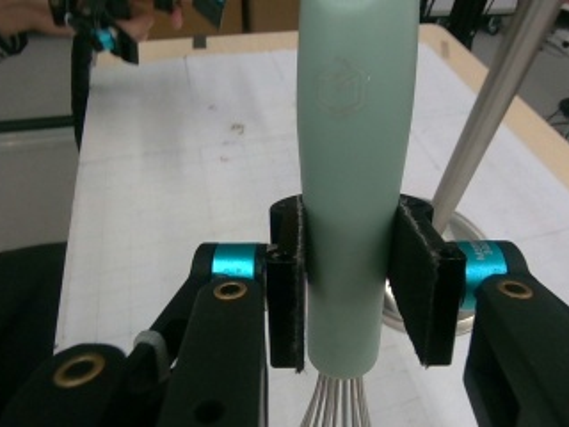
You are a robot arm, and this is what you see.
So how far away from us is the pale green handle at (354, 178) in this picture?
8.1 cm
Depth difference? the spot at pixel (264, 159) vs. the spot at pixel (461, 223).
6.0 cm
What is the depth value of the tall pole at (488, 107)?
21.2 cm
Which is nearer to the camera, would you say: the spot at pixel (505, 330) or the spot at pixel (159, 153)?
the spot at pixel (505, 330)
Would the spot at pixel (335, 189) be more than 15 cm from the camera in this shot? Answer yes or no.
no
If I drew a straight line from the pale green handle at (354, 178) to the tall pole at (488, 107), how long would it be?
17.4 cm
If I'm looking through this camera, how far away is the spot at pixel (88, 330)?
29.2 cm
